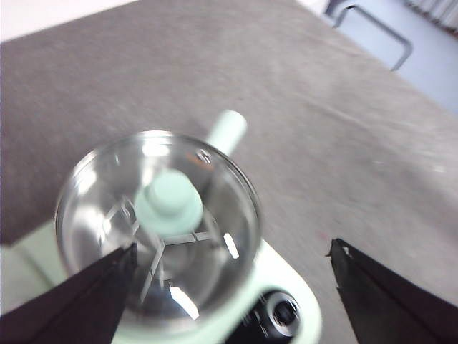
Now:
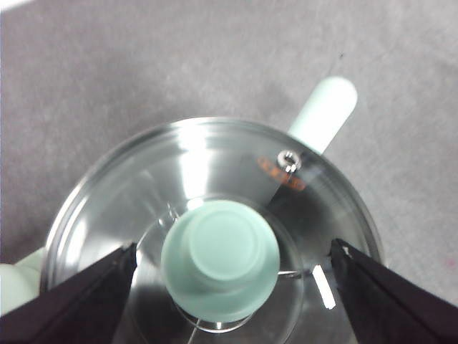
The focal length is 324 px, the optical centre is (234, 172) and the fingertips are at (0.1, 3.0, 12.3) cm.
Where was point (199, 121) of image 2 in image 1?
[149, 135]
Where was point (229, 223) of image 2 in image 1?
[175, 179]
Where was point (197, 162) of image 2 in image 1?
[149, 158]
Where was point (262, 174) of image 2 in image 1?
[190, 165]
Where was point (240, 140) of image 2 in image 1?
[176, 145]
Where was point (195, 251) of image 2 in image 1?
[158, 193]
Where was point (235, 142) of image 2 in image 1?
[173, 145]
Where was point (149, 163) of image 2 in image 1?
[118, 160]
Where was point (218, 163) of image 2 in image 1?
[163, 158]
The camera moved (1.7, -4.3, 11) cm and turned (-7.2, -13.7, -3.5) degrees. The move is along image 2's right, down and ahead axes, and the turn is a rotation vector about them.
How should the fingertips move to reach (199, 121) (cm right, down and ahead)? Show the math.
Same point in image 1: (149, 135)
Lens distortion: small
Without the rotation = (149, 135) rotated by (7.2, 13.7, 3.5) degrees = (231, 92)
Shift in x = 231 − 199 = 32 px
Pixels from centre = 231 − 234 = -3 px
Depth = (focal length × move right − pixels from centre × move ahead) / shift = (324 × 1.7 − (-3) × 11) / 32 = (550.8 − (-33)) / 32 = 583.8 / 32 = 18.2 cm
Right of the camera = (x − centre x) × depth / focal length = (199 − 234) × 18.2 / 324 = -2.0 cm
Down from the camera = (y − centre y) × depth / focal length = (121 − 172) × 18.2 / 324 = -2.9 cm
From the fingertips = (right, down, depth) − fingertips = (-2.0, -2.9, 18.2) − (0.1, 3.0, 12.3) = (-2.1, -5.9, 5.9) cm
If I closed now, would that point be between the fingertips? no
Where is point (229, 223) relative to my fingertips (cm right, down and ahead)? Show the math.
Same point in image 1: (175, 179)
Lens distortion: small
Without the rotation = (175, 179) rotated by (7.2, 13.7, 3.5) degrees = (254, 137)
Shift in y = 137 − 223 = -86 px
Pixels from centre = 137 − 172 = -35 px
Depth = (focal length × move down − pixels from centre × move ahead) / shift = (324 × (-4.3) − (-35) × 11) / (-86) = (-1393.2 − (-385)) / (-86) = -1008.2 / (-86) = 11.7 cm
Right of the camera = (x − centre x) × depth / focal length = (229 − 234) × 11.7 / 324 = -0.2 cm
Down from the camera = (y − centre y) × depth / focal length = (223 − 172) × 11.7 / 324 = 1.8 cm
From the fingertips = (right, down, depth) − fingertips = (-0.2, 1.8, 11.7) − (0.1, 3.0, 12.3) = (-0.3, -1.2, -0.6) cm
If I closed now, would that point be between the fingertips? maybe
